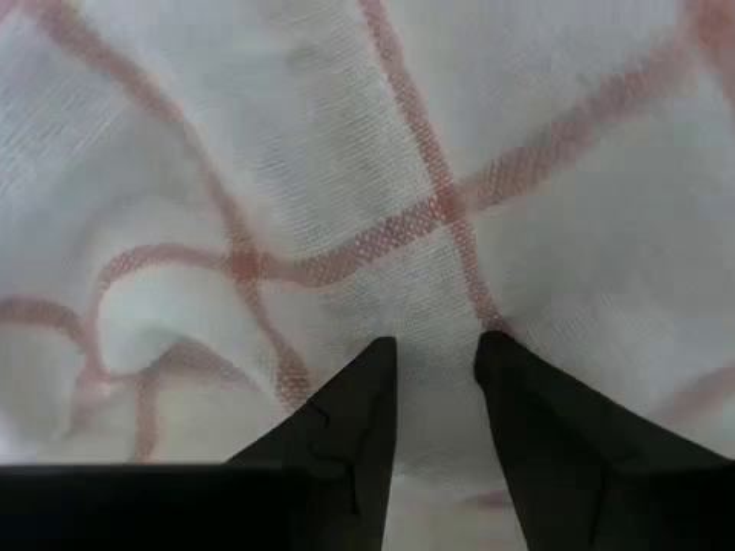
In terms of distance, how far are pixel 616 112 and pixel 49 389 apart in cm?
14.1

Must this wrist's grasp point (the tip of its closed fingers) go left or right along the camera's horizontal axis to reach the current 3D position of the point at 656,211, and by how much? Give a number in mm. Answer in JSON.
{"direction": "right", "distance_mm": 35}

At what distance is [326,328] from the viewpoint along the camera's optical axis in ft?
0.349

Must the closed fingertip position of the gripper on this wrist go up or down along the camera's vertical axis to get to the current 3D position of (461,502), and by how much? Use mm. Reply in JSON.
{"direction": "down", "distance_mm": 33}

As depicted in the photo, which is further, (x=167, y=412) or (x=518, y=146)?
(x=167, y=412)

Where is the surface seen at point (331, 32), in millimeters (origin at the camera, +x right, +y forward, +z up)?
(-6, 90, 44)

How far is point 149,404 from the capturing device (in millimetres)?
123

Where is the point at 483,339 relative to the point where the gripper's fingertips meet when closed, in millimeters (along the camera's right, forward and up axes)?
(6, -7, 6)

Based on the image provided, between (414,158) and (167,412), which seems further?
(167,412)

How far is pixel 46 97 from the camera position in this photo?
10.2cm

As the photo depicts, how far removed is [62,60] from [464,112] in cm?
7.8

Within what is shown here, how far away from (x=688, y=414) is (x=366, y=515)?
7.4cm

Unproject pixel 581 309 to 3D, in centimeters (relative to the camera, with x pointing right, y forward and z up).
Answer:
(4.4, 9.8, -0.7)

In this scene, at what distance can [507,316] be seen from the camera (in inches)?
3.92

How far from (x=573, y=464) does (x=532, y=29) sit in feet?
0.228

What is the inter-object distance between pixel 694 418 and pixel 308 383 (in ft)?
0.267

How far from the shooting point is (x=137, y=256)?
0.368ft

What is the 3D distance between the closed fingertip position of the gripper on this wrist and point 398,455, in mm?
24

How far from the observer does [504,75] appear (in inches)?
3.39

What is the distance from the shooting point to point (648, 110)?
83 mm

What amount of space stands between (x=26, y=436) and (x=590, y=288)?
13.8 centimetres

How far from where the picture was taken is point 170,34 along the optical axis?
9.4cm

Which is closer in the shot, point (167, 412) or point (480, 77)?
point (480, 77)

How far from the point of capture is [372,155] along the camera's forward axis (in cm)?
9.4

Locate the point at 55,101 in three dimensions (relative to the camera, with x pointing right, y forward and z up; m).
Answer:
(-0.061, 0.102, 0.034)
